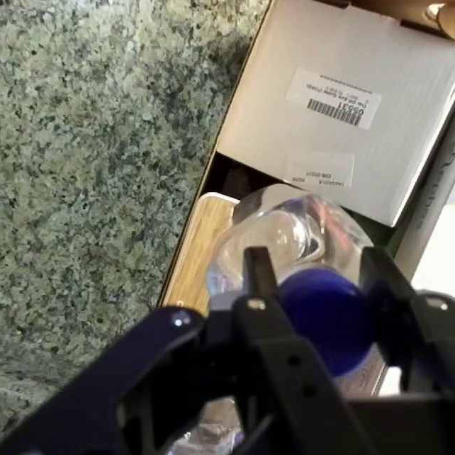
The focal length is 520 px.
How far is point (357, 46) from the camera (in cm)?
37.9
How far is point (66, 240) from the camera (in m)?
0.56
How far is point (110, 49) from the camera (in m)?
0.55
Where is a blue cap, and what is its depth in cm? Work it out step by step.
Location: (322, 299)
Endpoints: (295, 273), (366, 356)
Size in the image = √((366 - 295)² + (356 - 273)²) = 109 px
Actual size ≈ 3.1 cm
Distance from the camera = focal length × actual size / size in the image = 520 × 3.1 / 109 = 14.8 cm
